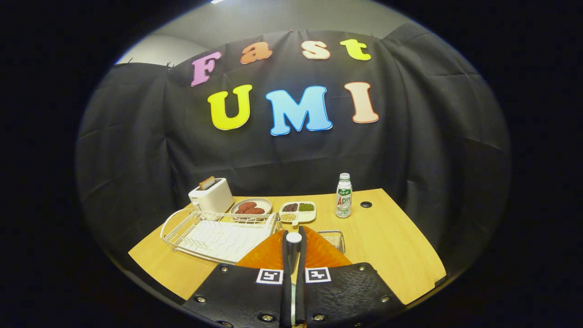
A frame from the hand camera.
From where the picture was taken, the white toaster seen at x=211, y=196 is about 579 millimetres away.
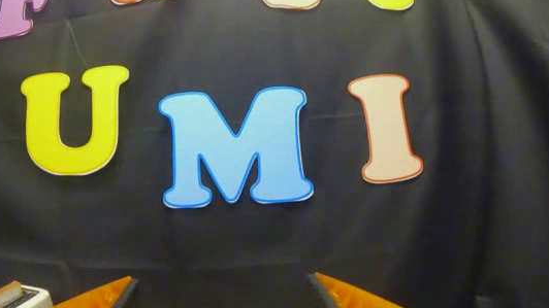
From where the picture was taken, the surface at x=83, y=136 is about 696 millimetres away.
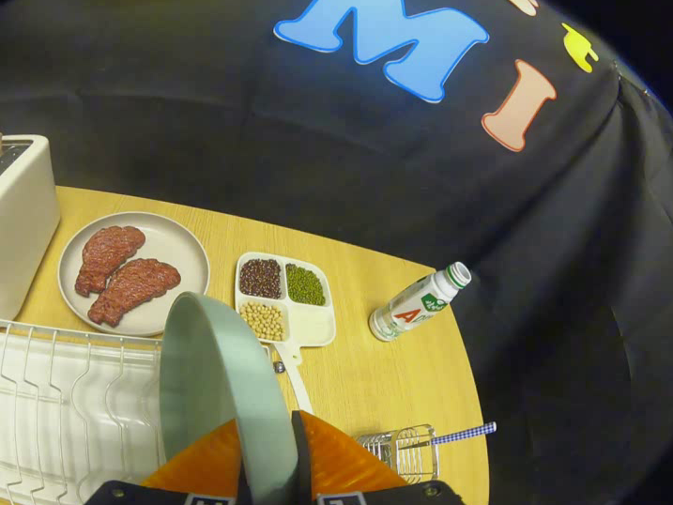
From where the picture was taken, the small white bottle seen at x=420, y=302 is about 434 millimetres away.
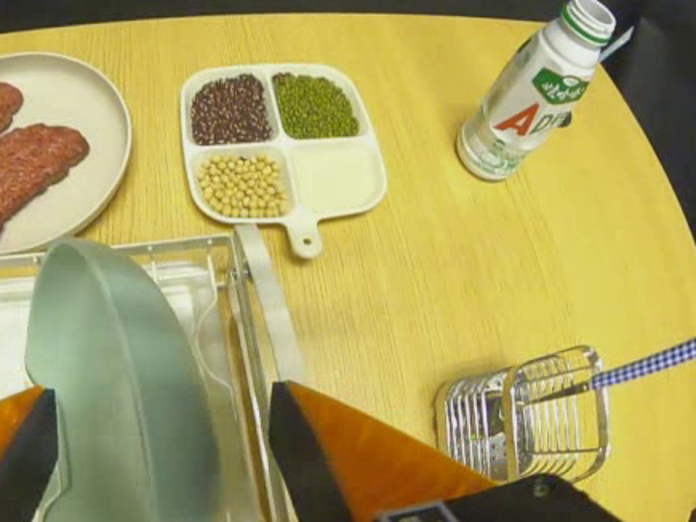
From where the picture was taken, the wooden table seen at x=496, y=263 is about 425 millimetres away.
